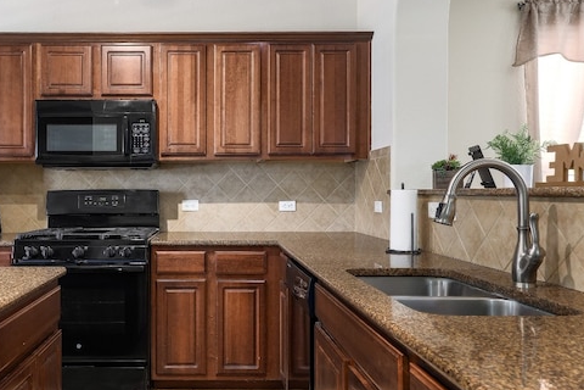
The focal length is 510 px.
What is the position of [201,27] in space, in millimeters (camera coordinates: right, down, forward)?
(-648, -1192, 3620)

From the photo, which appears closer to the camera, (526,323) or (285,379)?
(526,323)

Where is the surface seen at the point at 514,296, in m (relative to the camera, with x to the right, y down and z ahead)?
(0.63, 0.29, 1.49)

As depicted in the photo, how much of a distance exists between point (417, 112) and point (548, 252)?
4.65ft

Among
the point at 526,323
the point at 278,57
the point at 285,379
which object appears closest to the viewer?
the point at 526,323

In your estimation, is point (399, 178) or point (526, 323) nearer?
point (526, 323)

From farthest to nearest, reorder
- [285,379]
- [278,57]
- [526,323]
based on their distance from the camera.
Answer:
[278,57] > [285,379] > [526,323]

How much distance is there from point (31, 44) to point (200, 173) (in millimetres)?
1357

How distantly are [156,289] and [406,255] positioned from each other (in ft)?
4.84

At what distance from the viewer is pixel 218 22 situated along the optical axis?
11.9ft

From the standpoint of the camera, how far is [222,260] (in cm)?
300

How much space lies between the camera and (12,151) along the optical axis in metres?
3.14

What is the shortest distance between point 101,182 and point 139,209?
0.35 meters

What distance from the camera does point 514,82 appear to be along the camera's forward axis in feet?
12.2

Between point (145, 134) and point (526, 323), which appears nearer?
point (526, 323)

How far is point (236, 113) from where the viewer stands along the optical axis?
326 cm

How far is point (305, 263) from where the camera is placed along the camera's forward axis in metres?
2.06

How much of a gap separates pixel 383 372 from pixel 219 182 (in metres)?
2.60

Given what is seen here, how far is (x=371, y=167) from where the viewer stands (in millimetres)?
3315

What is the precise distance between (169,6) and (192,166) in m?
1.15

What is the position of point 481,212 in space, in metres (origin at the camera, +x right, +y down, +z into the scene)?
(0.73, 0.07, 2.02)

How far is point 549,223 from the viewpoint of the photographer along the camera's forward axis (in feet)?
5.37

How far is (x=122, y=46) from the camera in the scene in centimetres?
318
